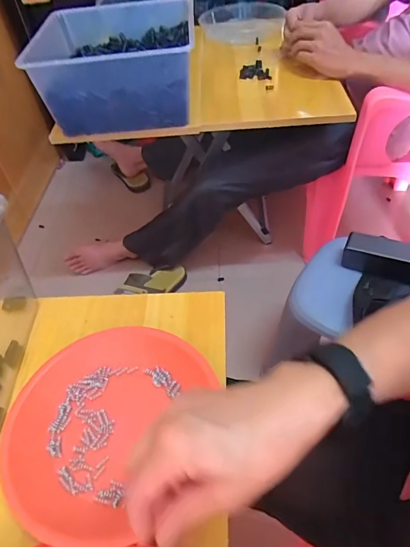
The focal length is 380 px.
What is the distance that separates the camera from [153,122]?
72.7 cm

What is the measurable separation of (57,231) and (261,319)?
30.17 inches

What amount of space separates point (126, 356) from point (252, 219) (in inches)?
32.46

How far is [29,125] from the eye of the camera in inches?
51.18

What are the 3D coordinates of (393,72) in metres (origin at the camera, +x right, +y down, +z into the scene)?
(0.373, -0.396, 0.763)

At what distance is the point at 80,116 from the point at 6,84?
2.205 ft

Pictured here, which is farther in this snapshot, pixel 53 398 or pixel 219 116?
pixel 219 116

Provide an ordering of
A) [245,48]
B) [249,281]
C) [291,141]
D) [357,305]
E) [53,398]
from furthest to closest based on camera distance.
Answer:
[249,281] → [245,48] → [291,141] → [357,305] → [53,398]

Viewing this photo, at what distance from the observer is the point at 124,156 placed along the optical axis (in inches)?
57.37

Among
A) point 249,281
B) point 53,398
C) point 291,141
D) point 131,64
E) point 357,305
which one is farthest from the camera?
point 249,281

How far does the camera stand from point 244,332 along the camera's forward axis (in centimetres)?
113.3

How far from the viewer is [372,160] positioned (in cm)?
90.2

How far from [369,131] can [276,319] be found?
563 mm

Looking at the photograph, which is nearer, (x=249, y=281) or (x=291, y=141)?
(x=291, y=141)

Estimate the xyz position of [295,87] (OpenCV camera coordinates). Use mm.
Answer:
(203, -418, 869)

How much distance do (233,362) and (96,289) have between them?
47.1 centimetres

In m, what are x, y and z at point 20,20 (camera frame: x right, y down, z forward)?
(-0.572, -0.782, 1.210)

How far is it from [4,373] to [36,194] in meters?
1.116

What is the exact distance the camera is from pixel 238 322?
1.133 m

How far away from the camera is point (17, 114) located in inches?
49.37

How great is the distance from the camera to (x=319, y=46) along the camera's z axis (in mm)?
792

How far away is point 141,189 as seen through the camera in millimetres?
1446

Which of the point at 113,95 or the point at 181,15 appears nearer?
the point at 113,95
